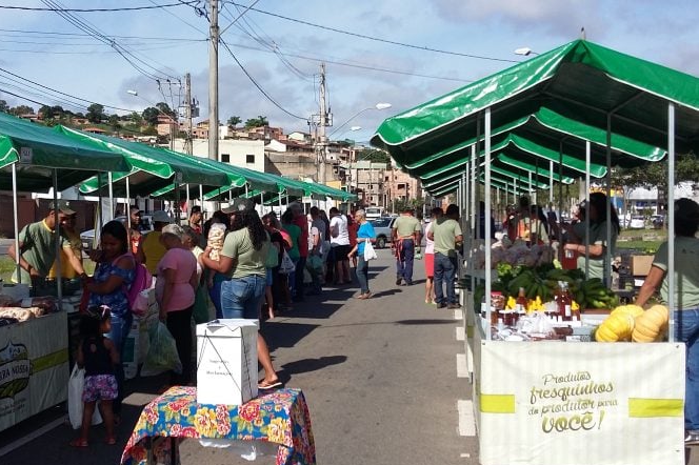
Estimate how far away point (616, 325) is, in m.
5.648
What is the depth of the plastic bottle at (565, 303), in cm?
710.4
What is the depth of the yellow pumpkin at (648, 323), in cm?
555.5
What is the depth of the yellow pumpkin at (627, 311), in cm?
576.6
